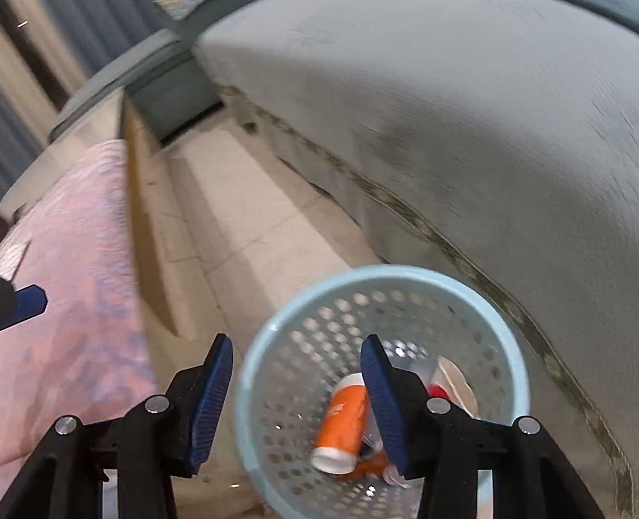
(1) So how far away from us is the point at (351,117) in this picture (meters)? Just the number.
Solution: 0.382
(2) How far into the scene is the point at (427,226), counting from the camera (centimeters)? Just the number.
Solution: 40.4
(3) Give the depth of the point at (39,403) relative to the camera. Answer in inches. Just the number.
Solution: 6.4
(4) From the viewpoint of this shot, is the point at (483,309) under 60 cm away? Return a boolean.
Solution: True
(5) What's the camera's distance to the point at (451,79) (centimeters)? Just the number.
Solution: 23.4
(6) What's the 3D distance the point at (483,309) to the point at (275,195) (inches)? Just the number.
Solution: 26.3
